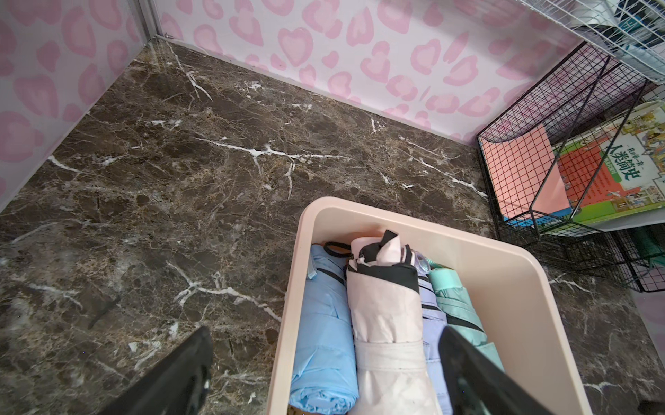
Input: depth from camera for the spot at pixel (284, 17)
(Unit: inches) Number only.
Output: 17.2
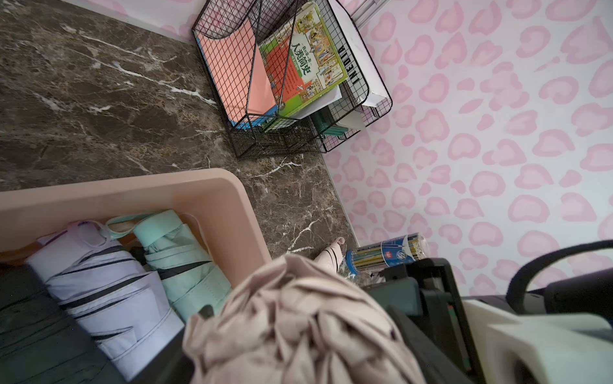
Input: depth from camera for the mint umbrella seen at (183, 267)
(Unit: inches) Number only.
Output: 9.0
